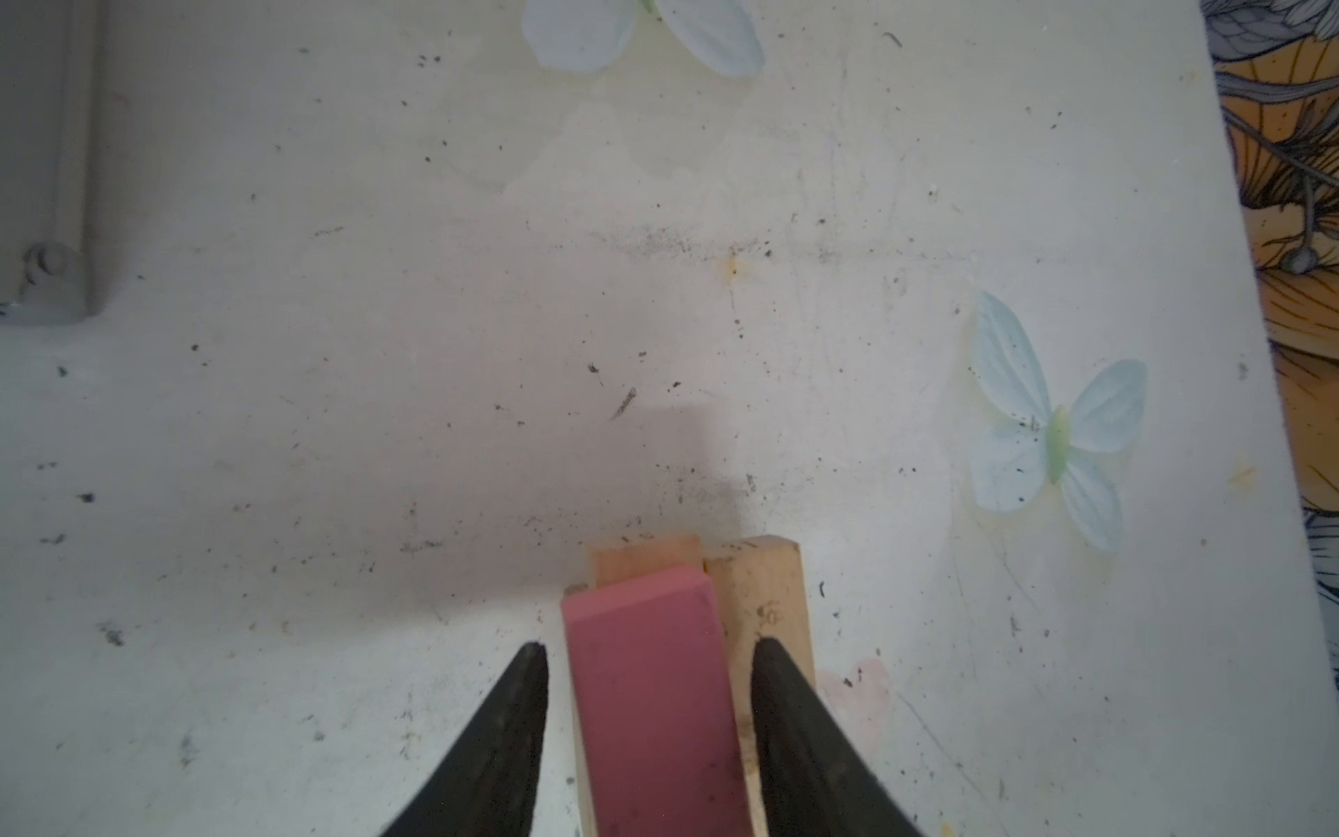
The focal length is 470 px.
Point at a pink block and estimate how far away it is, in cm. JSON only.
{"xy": [644, 626], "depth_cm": 8.6}
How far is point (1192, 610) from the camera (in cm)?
21.1
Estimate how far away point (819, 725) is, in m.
0.070
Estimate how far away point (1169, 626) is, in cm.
20.6
